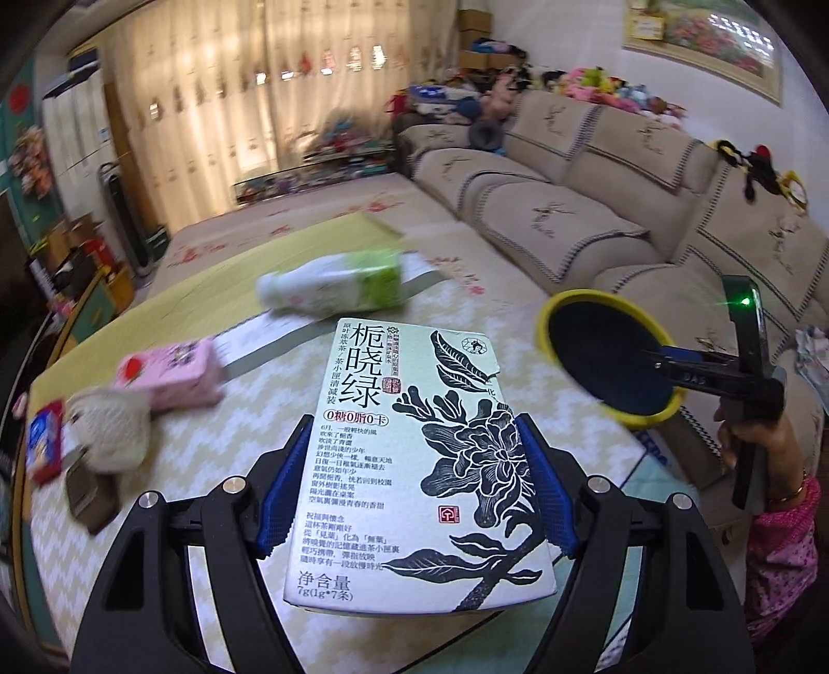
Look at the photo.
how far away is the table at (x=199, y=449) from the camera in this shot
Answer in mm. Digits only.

212

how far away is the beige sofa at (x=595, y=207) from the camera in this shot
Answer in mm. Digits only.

1149

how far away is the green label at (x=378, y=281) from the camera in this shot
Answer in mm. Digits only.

293

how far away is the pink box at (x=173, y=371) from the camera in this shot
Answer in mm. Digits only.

221

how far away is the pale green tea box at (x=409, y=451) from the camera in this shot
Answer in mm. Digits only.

90

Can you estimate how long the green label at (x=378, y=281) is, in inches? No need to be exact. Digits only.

2

